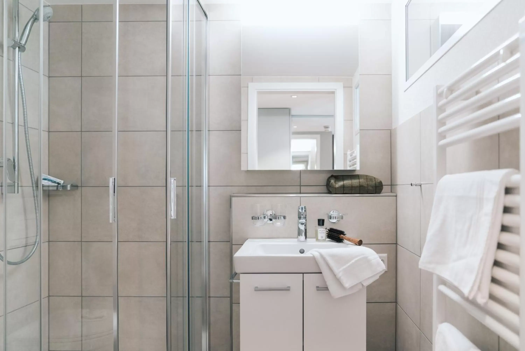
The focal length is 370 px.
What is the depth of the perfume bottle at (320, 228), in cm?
202.0
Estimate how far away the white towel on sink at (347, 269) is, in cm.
165.9
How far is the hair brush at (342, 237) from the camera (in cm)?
200.2
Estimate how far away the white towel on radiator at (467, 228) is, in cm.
96.2
